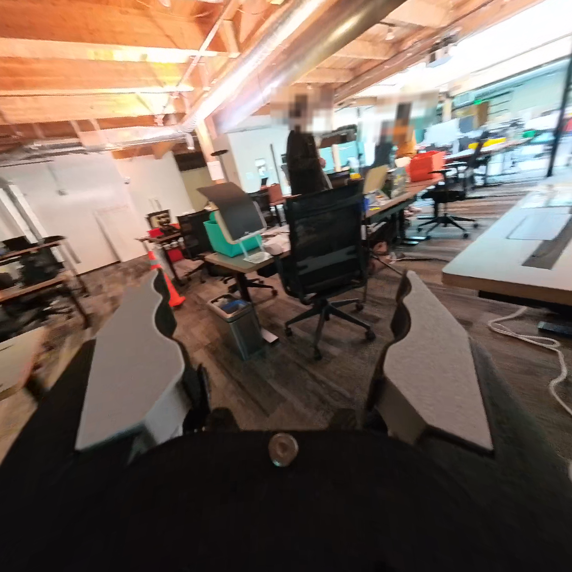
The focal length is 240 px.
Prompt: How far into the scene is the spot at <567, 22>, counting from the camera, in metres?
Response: It's about 4.116 m away.

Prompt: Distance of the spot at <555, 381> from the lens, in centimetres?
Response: 110.7 cm.

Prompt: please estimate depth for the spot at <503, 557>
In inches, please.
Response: Its depth is about 1.5 in.

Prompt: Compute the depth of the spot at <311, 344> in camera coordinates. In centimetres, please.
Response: I'd say 176.2 cm.

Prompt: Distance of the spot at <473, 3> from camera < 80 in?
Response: No.

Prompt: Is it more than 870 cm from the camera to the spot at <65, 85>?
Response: No.

